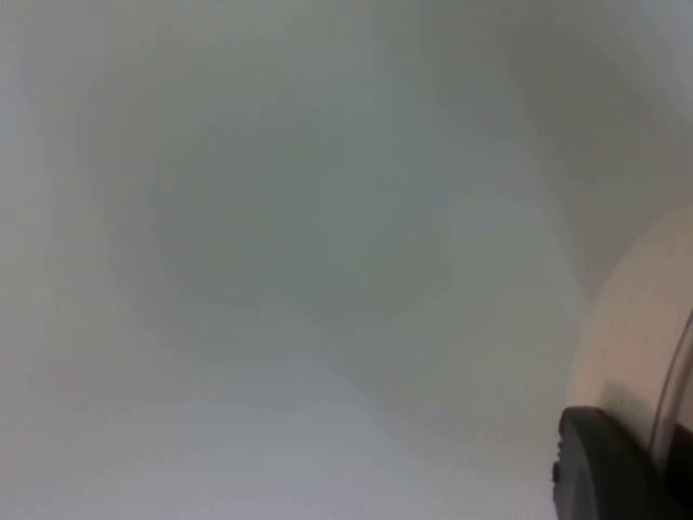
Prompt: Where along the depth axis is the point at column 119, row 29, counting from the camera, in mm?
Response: 229 mm

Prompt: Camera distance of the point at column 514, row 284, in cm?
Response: 23.2 cm

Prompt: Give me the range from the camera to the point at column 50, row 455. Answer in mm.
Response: 238 mm

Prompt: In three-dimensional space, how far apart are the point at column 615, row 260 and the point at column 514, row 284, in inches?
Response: 1.4 in

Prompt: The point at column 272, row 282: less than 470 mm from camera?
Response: yes

